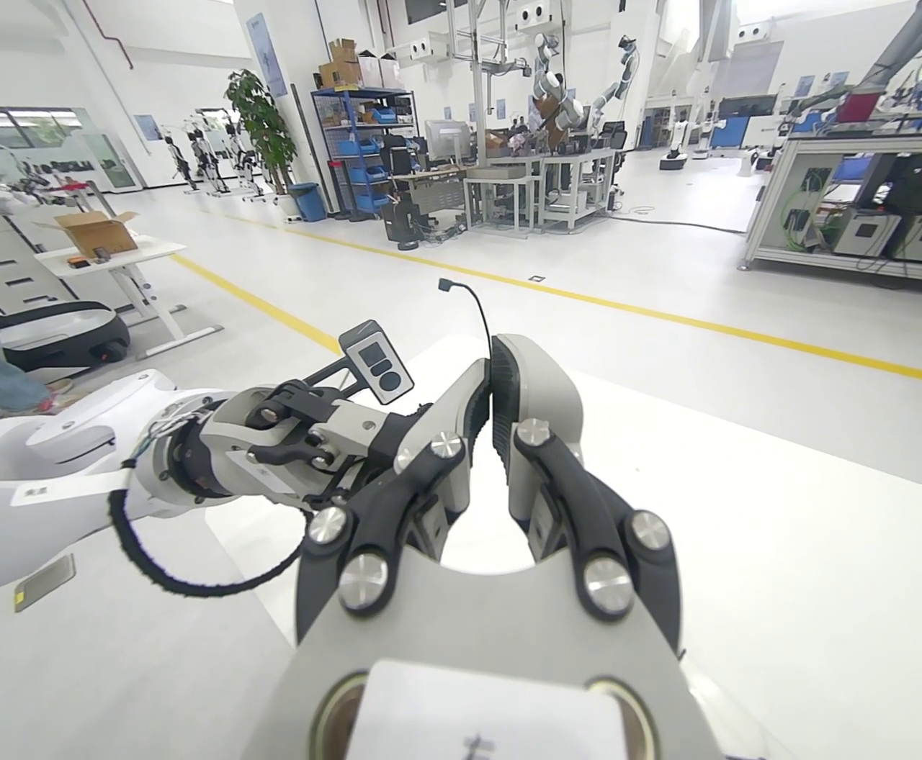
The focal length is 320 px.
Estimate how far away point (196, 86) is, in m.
5.350
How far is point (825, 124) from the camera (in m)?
2.333
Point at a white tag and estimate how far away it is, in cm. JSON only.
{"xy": [418, 711], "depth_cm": 4.4}
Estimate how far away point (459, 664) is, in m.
0.051
